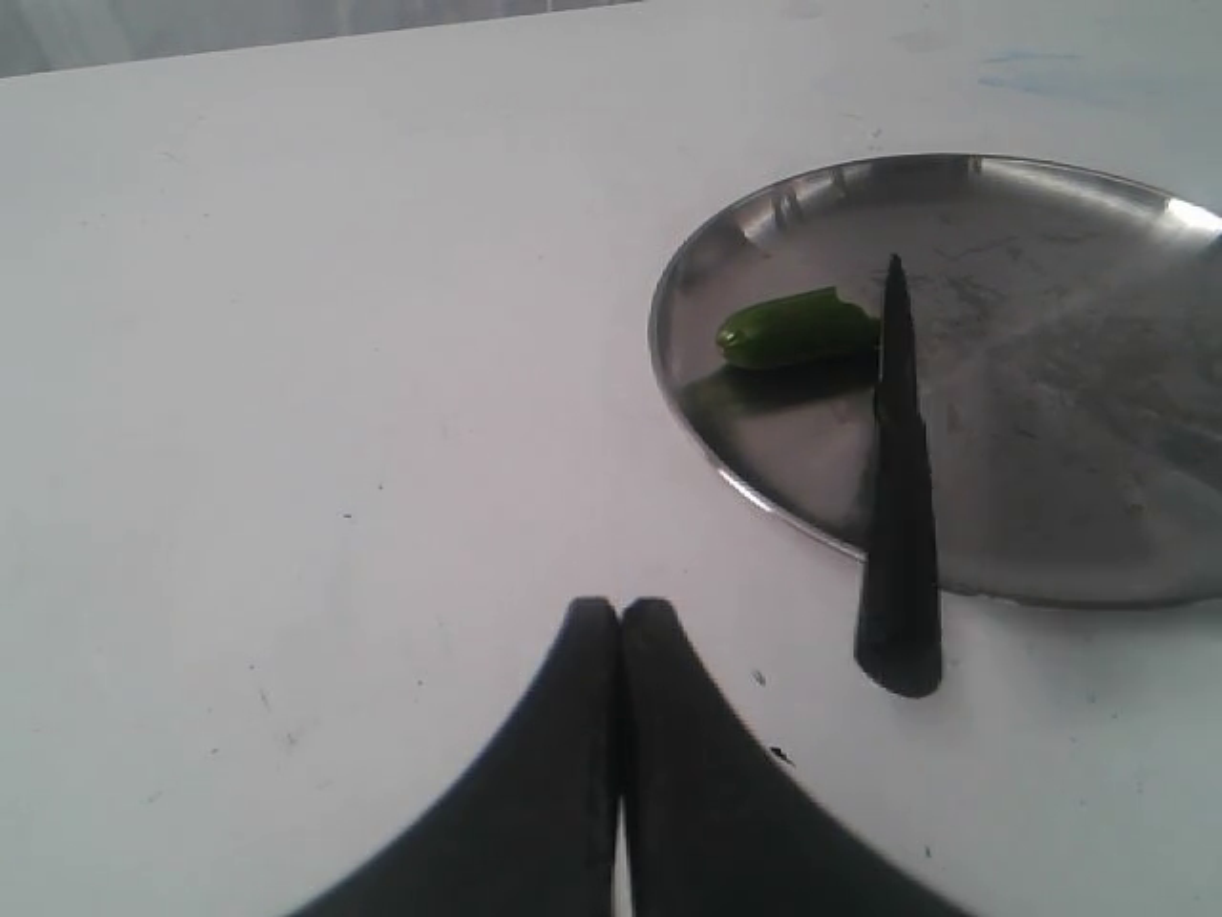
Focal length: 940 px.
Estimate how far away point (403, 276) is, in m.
0.43
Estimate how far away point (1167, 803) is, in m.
0.22
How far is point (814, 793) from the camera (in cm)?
23.0
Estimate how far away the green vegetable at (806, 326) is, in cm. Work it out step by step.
Physical size ≈ 5.8 cm
Opposite edges: (716, 341), (867, 317)
Size in pixels = sqrt((867 - 716)^2 + (341 - 317)^2) = 153 px
Depth = focal length * physical size / size in pixels = 940 * 5.8 / 153 = 35.6 cm
